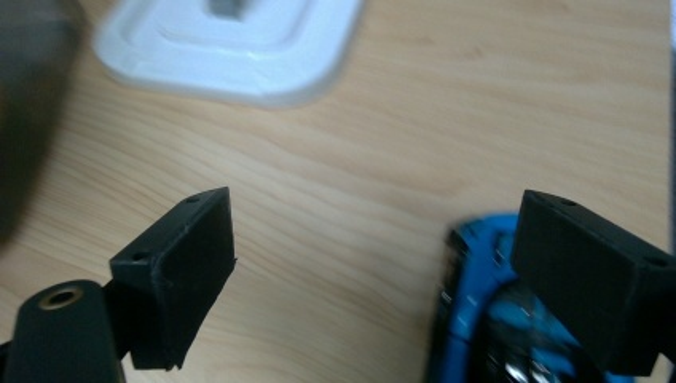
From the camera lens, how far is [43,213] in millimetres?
184

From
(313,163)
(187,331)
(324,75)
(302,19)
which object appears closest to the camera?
(187,331)

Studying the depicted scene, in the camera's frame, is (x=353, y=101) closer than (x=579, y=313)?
No

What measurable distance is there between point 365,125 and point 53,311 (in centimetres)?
16.7

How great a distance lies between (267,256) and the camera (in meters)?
0.167

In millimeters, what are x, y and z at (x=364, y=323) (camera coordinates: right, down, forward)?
(12, 58, 151)

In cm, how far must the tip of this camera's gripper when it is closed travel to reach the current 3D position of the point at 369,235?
5.9

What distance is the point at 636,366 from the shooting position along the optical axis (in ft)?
0.219

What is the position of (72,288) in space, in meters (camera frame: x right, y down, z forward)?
(-0.047, 0.017, 0.061)

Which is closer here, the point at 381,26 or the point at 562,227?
the point at 562,227

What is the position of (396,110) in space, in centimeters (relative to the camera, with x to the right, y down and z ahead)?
(3.4, -4.7, 20.3)

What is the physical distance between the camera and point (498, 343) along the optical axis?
0.392 ft

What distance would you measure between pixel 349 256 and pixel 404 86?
0.362 ft

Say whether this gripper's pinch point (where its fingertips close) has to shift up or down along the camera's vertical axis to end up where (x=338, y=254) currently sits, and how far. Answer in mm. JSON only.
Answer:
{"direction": "down", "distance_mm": 24}

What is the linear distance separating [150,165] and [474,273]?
0.175 meters

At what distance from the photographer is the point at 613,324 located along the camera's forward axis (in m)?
0.067

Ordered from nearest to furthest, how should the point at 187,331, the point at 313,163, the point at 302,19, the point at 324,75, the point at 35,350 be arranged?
the point at 35,350
the point at 187,331
the point at 313,163
the point at 324,75
the point at 302,19

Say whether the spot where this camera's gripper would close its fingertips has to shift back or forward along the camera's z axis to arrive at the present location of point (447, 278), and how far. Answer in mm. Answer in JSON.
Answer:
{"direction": "forward", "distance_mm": 25}

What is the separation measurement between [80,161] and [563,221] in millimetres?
234

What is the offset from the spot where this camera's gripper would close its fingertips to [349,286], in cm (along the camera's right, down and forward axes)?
(-0.3, 3.7, 4.6)

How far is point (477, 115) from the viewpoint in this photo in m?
0.198

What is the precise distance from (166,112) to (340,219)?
0.129 metres

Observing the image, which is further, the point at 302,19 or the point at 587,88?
the point at 302,19

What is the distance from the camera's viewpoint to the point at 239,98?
0.213 m

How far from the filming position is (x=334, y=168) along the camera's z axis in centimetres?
18.7

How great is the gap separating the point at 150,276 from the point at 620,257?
0.286ft

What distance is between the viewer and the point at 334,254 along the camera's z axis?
0.165 metres
